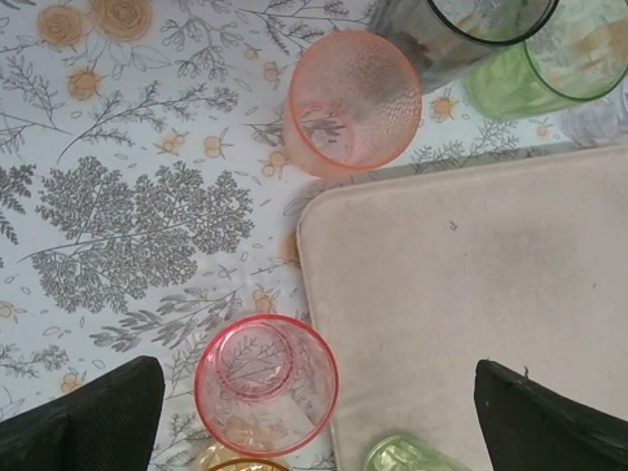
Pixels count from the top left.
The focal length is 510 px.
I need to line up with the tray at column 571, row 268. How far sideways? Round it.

22 centimetres to the right or so.

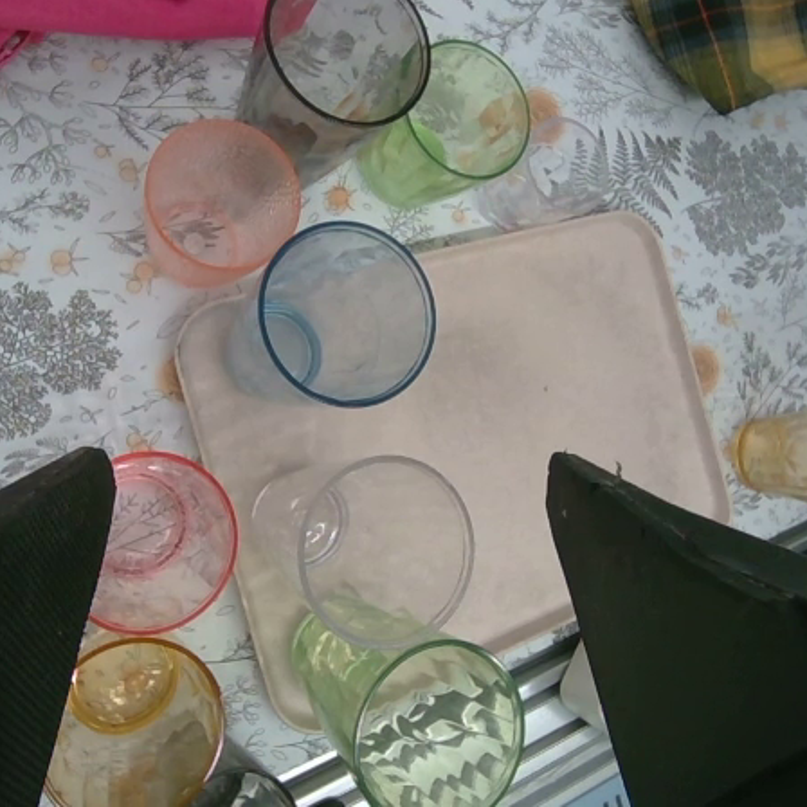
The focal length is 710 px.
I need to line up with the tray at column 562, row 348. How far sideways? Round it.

17 centimetres to the right or so.

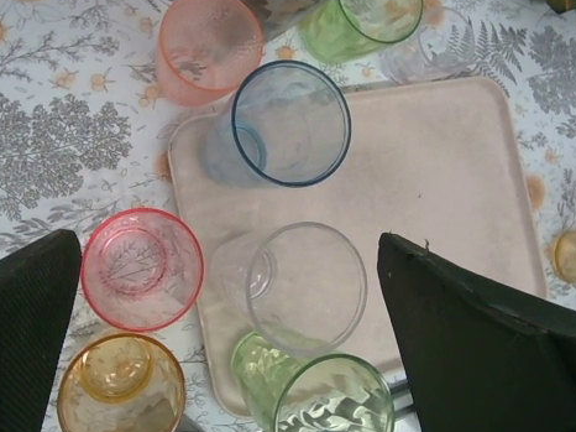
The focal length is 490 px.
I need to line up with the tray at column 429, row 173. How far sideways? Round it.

21 centimetres to the right or so.

